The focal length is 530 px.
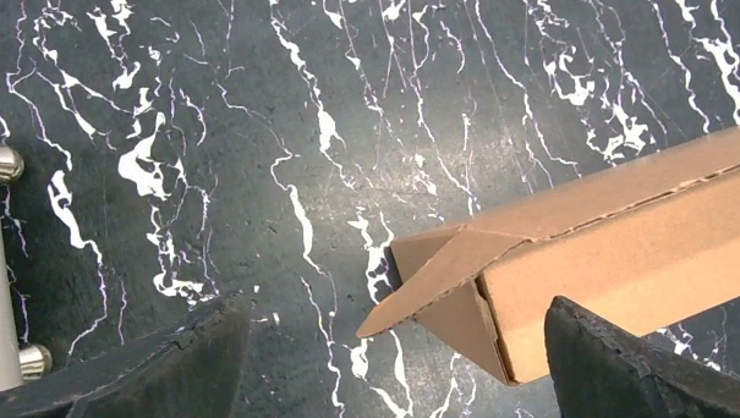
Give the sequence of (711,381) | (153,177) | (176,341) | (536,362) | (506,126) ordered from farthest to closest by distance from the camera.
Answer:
(506,126) > (153,177) > (536,362) > (176,341) > (711,381)

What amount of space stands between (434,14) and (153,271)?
0.878 ft

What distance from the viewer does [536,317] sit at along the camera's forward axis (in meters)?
0.189

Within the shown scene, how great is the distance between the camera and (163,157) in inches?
14.34

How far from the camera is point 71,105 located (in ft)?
1.191

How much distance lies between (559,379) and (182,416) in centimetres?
8.7

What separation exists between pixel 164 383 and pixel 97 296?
29.4 centimetres

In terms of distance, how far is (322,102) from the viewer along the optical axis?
37.7 centimetres

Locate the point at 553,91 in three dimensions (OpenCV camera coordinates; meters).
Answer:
(0.138, -0.089, 0.393)

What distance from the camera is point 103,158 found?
36.1 cm

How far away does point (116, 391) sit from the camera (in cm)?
8.0

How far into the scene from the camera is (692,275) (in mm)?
196

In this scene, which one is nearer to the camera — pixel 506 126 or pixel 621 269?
pixel 621 269

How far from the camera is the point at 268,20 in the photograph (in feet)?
1.248

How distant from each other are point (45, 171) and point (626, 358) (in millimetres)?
374

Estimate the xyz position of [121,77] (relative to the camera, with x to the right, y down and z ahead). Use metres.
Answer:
(-0.165, -0.088, 0.367)

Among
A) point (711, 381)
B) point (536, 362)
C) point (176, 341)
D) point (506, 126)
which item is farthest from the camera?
point (506, 126)

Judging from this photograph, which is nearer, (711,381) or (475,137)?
(711,381)

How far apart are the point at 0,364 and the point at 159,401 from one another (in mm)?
202

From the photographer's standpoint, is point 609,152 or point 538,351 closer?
point 538,351

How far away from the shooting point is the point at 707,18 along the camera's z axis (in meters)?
0.411

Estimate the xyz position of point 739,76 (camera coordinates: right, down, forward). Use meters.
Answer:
(0.298, -0.107, 0.409)
